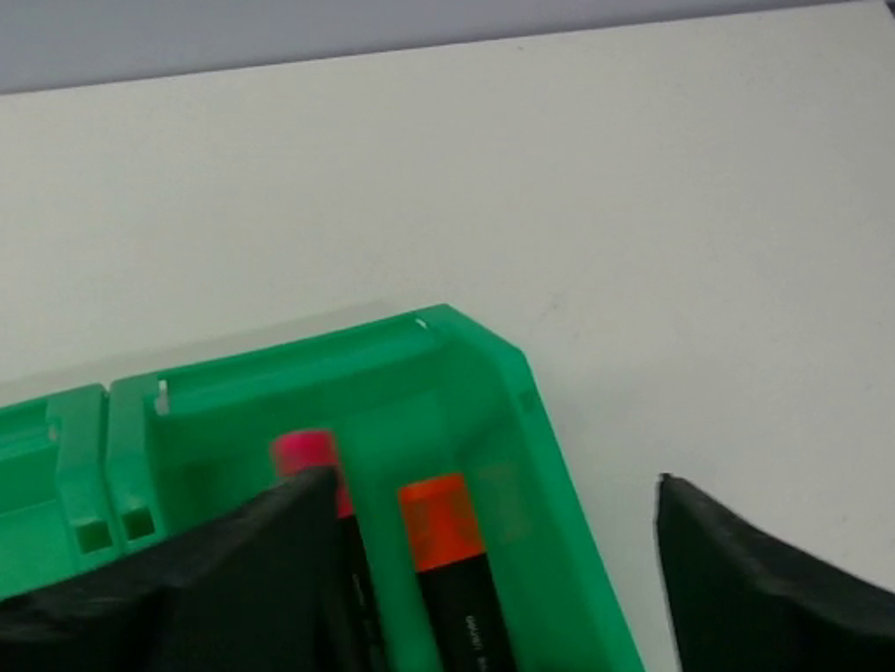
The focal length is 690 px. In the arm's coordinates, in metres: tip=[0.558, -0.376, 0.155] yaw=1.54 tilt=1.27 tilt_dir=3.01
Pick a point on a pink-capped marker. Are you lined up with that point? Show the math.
Pink-capped marker: at (355, 660)
Going straight down, the gripper lands at: (397, 568)
Gap right in the image ≈ -0.014 m
Gap up in the image ≈ -0.033 m
Image right, in the arm's axes = (cos(yaw), sin(yaw)) = (cos(1.54), sin(1.54)) = (0.031, 1.000)
Image up, in the arm's axes = (-sin(yaw), cos(yaw)) = (-1.000, 0.031)
Move = gap right × image right + gap up × image up = -0.014 × (0.031, 1.000) + (-0.033) × (-1.000, 0.031) = (0.033, -0.015) m
Target = tip + move = (0.558, -0.376) + (0.033, -0.015) = (0.591, -0.391) m
Length of the move = √(0.033² + (-0.015)²) = 0.036 m
Lined up (within 0.02 m)? 0.036 ≥ 0.02, so no
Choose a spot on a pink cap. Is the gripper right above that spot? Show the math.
Pink cap: at (304, 449)
Going straight down, the gripper lands at: (397, 568)
Gap right in the image ≈ -0.039 m
Gap up in the image ≈ 0.038 m
Image right, in the arm's axes = (cos(yaw), sin(yaw)) = (cos(1.54), sin(1.54)) = (0.031, 1.000)
Image up, in the arm's axes = (-sin(yaw), cos(yaw)) = (-1.000, 0.031)
Move = gap right × image right + gap up × image up = -0.039 × (0.031, 1.000) + 0.038 × (-1.000, 0.031) = (-0.039, -0.038) m
Target = tip + move = (0.558, -0.376) + (-0.039, -0.038) = (0.519, -0.414) m
Length of the move = √((-0.039)² + (-0.038)²) = 0.054 m
Lined up (within 0.02 m)? 0.054 ≥ 0.02, so no
